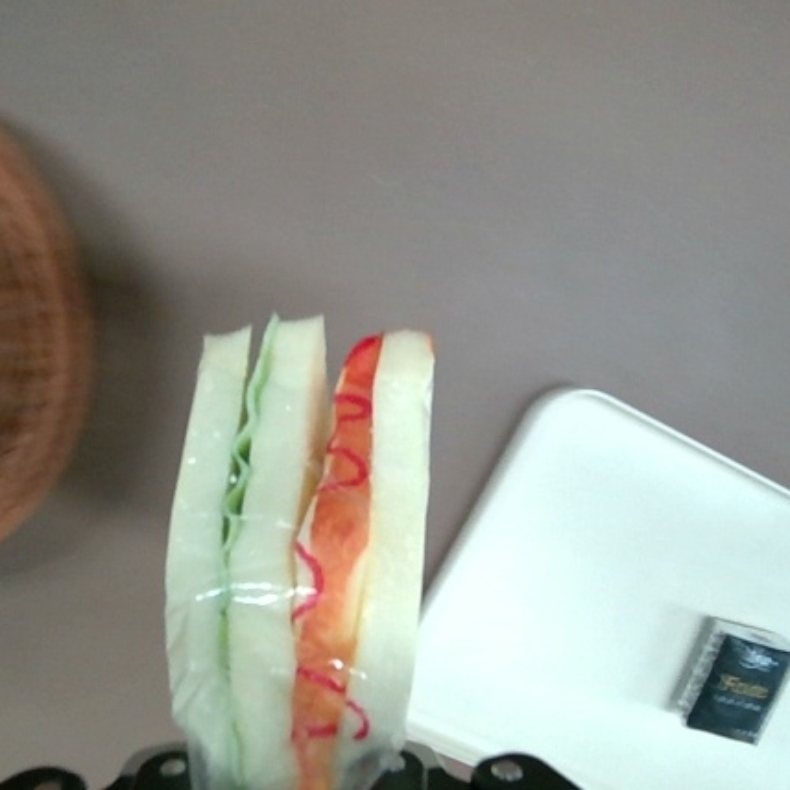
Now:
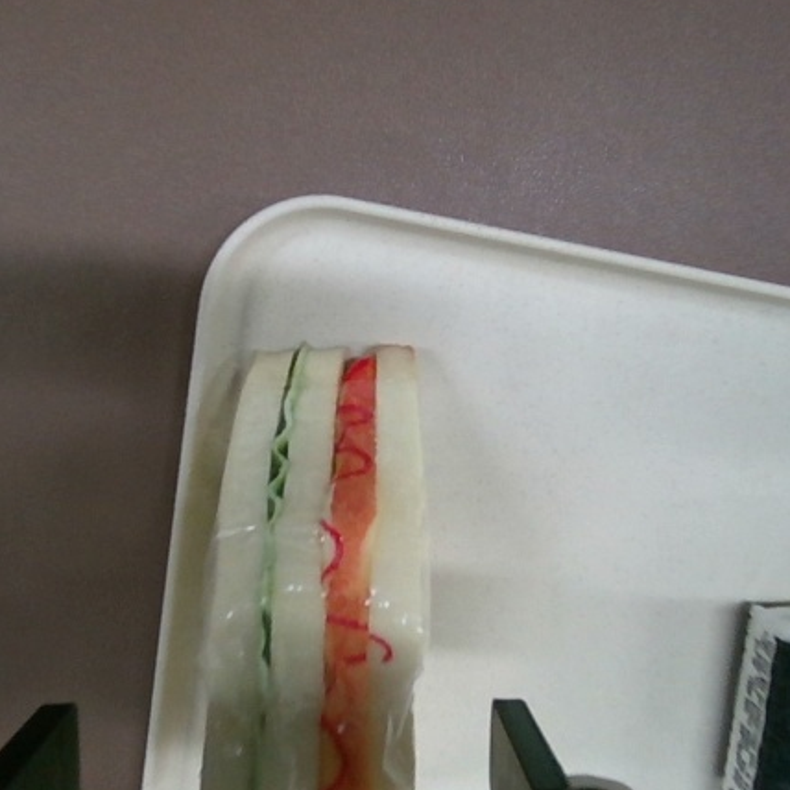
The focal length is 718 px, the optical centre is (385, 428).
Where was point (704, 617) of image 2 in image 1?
[692, 618]
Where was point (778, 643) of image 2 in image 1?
[726, 635]
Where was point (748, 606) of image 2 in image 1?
[714, 619]
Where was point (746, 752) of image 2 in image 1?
[696, 685]
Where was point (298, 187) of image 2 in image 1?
[580, 378]
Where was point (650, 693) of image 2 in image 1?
[657, 648]
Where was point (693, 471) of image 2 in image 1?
[708, 549]
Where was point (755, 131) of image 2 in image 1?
[777, 411]
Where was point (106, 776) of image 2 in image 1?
hidden
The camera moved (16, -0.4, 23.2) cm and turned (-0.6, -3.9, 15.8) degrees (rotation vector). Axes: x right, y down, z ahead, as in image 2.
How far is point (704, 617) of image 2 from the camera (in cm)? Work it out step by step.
Same point in image 1: (692, 618)
Lens distortion: small
With the camera's turn undone = (692, 618) rotated by (0.6, 3.9, -15.8) degrees = (791, 516)
Shift in y = 516 - 617 = -101 px
Pixels from centre = 516 - 428 = 88 px
Depth = (focal length · move down - pixels from centre · move ahead) / shift = (718 · (-0.4) - 88 · 23.2) / (-101) = (-287.2 - 2041.6) / (-101) = -2328.8 / (-101) = 23.1 cm
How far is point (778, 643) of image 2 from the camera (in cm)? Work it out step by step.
Same point in image 1: (726, 635)
Lens distortion: small
With the camera's turn undone = (726, 635) rotated by (0.6, 3.9, -15.8) degrees = (831, 524)
Shift in y = 524 - 643 = -119 px
Pixels from centre = 524 - 428 = 96 px
Depth = (focal length · move down - pixels from centre · move ahead) / shift = (718 · (-0.4) - 96 · 23.2) / (-119) = (-287.2 - 2227.2) / (-119) = -2514.4 / (-119) = 21.1 cm
